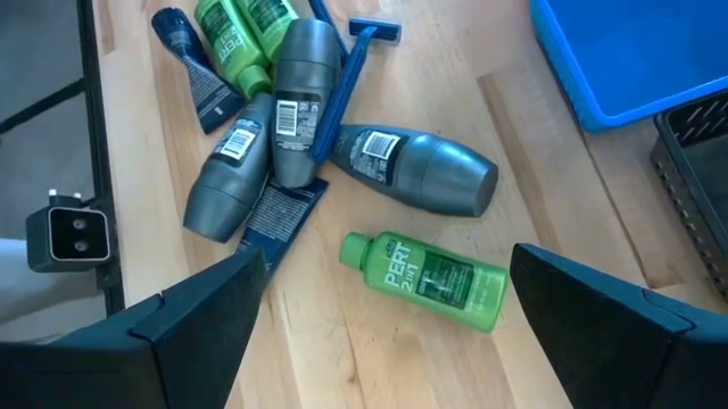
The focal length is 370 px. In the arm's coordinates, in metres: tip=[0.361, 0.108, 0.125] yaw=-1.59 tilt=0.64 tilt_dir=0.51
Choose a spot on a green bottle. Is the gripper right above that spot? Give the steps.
Green bottle: pixel (427, 280)
Going straight down, the gripper lands at: (449, 269)
Gap right in the image: about -0.012 m
Gap up in the image: about -0.006 m
Image right, in the arm's axes = (cos(yaw), sin(yaw)) = (cos(-1.59), sin(-1.59)) = (-0.019, -1.000)
Image up, in the arm's axes = (-sin(yaw), cos(yaw)) = (1.000, -0.019)
Move = gap right * image right + gap up * image up = -0.012 * (-0.019, -1.000) + (-0.006) * (1.000, -0.019) = (-0.006, 0.012) m
New position = tip + move = (0.361, 0.108) + (-0.006, 0.012) = (0.355, 0.120) m
Length of the move = sqrt((-0.006)^2 + 0.012^2) = 0.013 m
Lined up (within 0.02 m)? 0.013 < 0.02, so yes
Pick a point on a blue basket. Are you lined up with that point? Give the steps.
Blue basket: pixel (631, 51)
Going straight down, the gripper lands at: (449, 269)
Gap right in the image: about 0.110 m
Gap up in the image: about 0.128 m
Image right, in the arm's axes = (cos(yaw), sin(yaw)) = (cos(-1.59), sin(-1.59)) = (-0.019, -1.000)
Image up, in the arm's axes = (-sin(yaw), cos(yaw)) = (1.000, -0.019)
Move = gap right * image right + gap up * image up = 0.110 * (-0.019, -1.000) + 0.128 * (1.000, -0.019) = (0.126, -0.112) m
New position = tip + move = (0.361, 0.108) + (0.126, -0.112) = (0.487, -0.004) m
Length of the move = sqrt(0.126^2 + (-0.112)^2) = 0.169 m
Lined up (within 0.02 m)? 0.169 >= 0.02, so no
